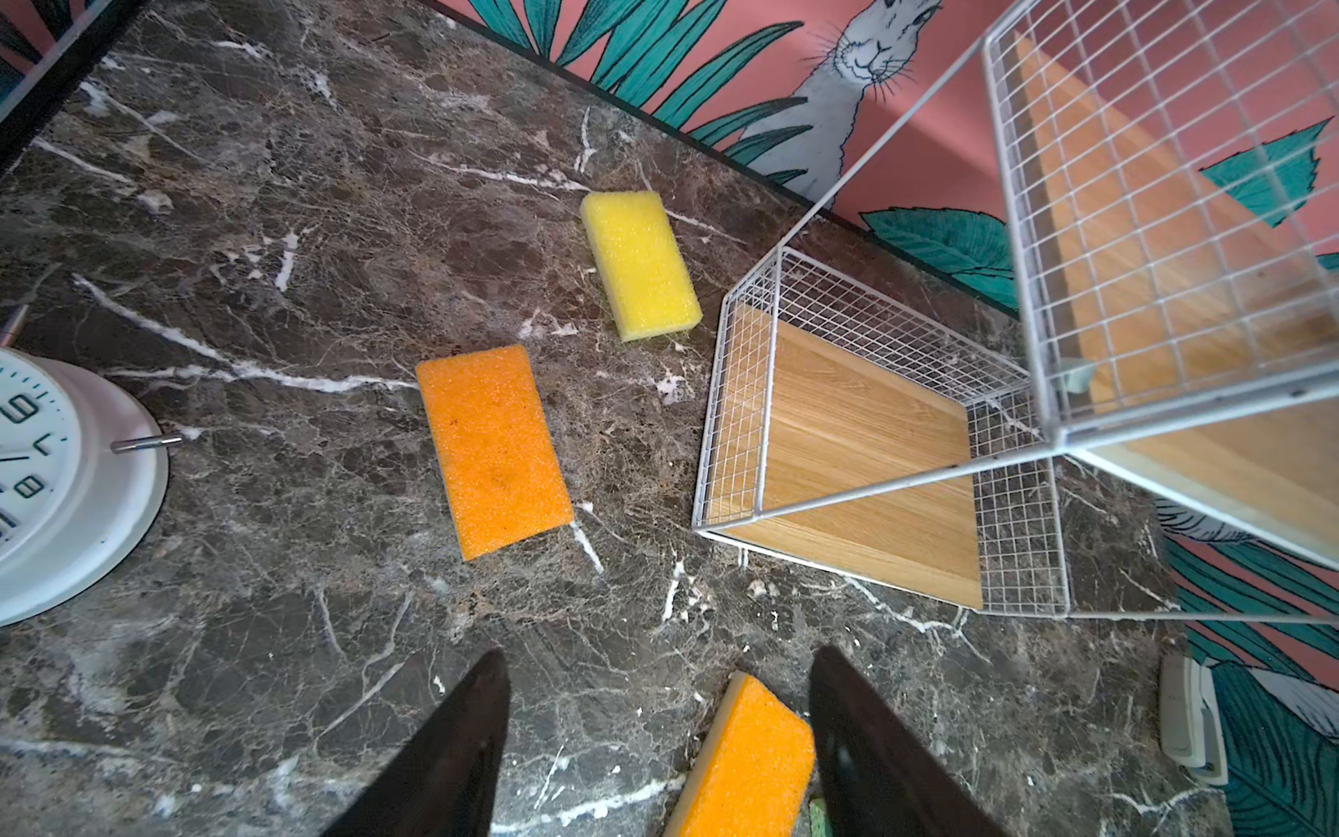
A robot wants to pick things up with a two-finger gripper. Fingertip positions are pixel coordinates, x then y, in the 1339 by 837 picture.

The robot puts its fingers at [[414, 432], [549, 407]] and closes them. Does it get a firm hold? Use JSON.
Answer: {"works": true}

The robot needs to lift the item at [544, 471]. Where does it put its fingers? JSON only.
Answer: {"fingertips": [[420, 470], [559, 431]]}

